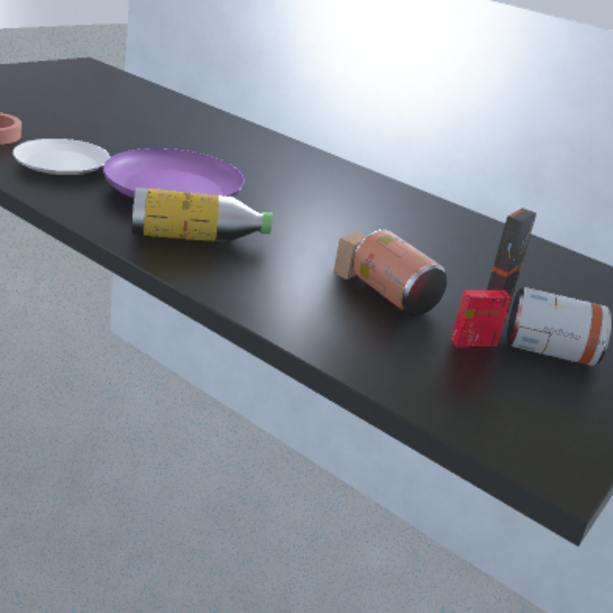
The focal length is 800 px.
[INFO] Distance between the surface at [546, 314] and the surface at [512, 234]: 10 cm
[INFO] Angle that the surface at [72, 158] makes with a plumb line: 88 deg
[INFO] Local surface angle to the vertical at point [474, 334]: 0 deg
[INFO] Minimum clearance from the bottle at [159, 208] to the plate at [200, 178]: 3 cm
